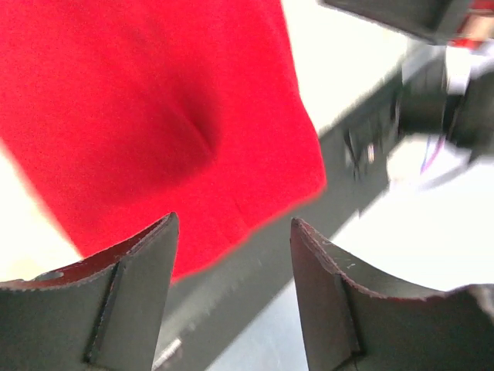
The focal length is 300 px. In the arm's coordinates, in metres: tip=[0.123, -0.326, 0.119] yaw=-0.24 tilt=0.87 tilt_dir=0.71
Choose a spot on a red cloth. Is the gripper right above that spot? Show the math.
Red cloth: at (147, 110)
Spot straight below the gripper: (163, 186)
Error right in the picture ≈ -0.010 m
Error up in the picture ≈ 0.056 m
Picture right, in the arm's axes = (cos(yaw), sin(yaw)) = (cos(-0.24), sin(-0.24)) = (0.971, -0.238)
Picture up, in the arm's axes = (-sin(yaw), cos(yaw)) = (0.238, 0.971)
Move = error right · picture right + error up · picture up = -0.010 · (0.971, -0.238) + 0.056 · (0.238, 0.971) = (0.004, 0.057) m
Goal = tip + move = (0.123, -0.326) + (0.004, 0.057) = (0.127, -0.269) m
Length of the move = √(0.004² + 0.057²) = 0.057 m
Lined up (within 0.02 m)? 0.057 ≥ 0.02, so no
